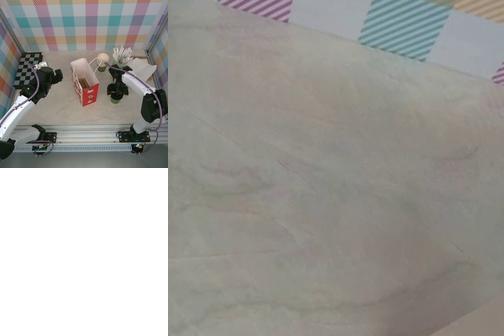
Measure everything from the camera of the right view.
> I'd like the distance from the camera to the point at [283, 316].
37.0 centimeters.
> If you stretched a string from the point at [320, 221] straight to the point at [462, 153], how long would it be?
19.2 centimeters.
> Tell me the distance between the camera and the point at [320, 221].
43.1 centimeters.
> What depth does the camera see the point at [291, 224] at?
42.2 centimeters.
> Given the point at [499, 79] and the point at [477, 268], return the one closer to the camera.
The point at [477, 268].
> how far away is the point at [497, 213] from the camera in this shot
49.0 centimeters.
